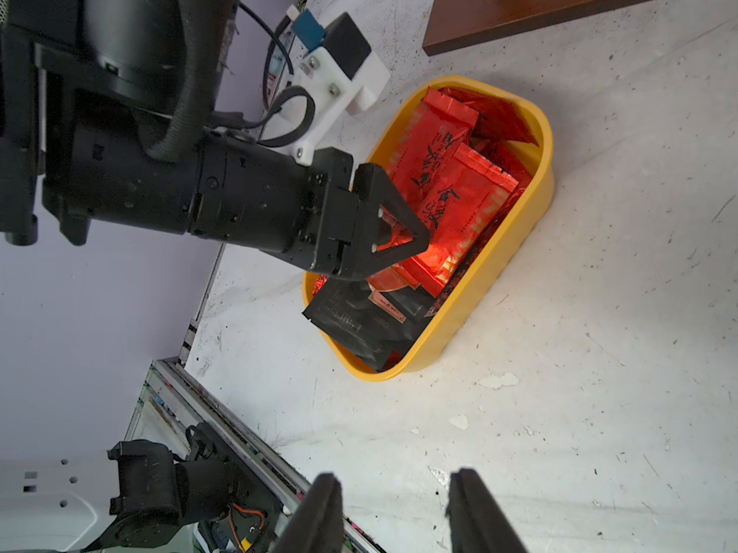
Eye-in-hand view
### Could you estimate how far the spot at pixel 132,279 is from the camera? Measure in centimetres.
62.9 cm

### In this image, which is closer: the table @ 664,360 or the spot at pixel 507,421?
The table @ 664,360

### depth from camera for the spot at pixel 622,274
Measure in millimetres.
253 mm

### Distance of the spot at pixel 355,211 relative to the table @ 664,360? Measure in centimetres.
22.2 cm

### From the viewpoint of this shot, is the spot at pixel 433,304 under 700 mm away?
Yes

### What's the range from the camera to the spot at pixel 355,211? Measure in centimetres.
21.2 cm

